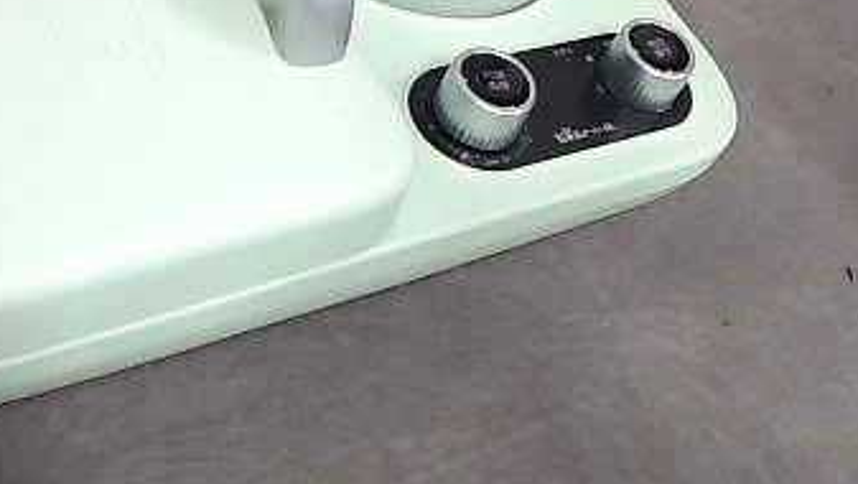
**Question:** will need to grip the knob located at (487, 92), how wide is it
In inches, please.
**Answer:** Best guess: 1.3 inches.

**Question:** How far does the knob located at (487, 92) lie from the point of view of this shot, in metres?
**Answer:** It's about 0.413 metres away.

